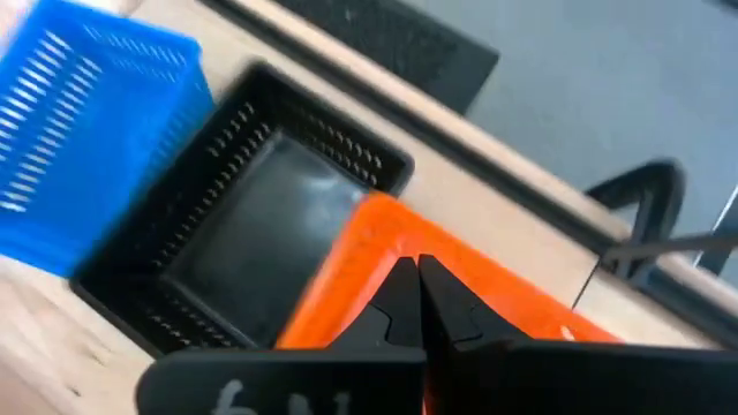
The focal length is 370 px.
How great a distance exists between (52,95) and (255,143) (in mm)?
155

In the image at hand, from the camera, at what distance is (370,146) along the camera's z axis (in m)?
0.21

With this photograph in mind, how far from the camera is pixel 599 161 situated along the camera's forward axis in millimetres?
1179

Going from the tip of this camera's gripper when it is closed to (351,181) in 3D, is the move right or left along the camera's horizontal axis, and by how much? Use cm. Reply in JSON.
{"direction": "left", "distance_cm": 2.7}

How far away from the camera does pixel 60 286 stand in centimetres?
29.6

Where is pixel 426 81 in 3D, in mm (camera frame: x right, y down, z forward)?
(85, -216, 624)

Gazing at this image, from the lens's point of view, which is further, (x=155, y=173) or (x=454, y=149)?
(x=454, y=149)

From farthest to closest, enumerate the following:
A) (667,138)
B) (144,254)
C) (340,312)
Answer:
(667,138), (144,254), (340,312)

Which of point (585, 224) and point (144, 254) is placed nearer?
point (144, 254)

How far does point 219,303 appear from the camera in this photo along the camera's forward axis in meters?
0.24

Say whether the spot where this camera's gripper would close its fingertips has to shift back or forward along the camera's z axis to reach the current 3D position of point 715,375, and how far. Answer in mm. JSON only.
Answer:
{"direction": "back", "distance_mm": 75}

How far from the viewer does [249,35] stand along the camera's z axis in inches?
11.87

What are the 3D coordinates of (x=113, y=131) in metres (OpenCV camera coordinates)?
(-0.195, -0.058, 0.275)

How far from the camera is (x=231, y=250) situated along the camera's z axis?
0.25 metres

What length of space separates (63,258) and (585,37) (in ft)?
5.02

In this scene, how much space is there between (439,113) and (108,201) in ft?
0.85

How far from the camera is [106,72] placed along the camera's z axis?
279 mm

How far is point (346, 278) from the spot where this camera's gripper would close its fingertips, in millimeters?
73

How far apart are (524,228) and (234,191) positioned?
0.21 meters

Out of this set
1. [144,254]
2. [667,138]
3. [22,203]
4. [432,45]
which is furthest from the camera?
[667,138]

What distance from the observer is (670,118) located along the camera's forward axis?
47.62 inches

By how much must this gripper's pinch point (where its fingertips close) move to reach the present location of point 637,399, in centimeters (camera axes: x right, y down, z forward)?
(1.4, 0.0, -7.4)

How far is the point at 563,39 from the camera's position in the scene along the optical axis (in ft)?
4.18

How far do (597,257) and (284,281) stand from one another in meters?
0.22

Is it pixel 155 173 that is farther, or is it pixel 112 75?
pixel 112 75

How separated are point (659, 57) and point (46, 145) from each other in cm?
162.9

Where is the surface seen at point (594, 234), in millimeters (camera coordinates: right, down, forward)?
(163, 18, 276)
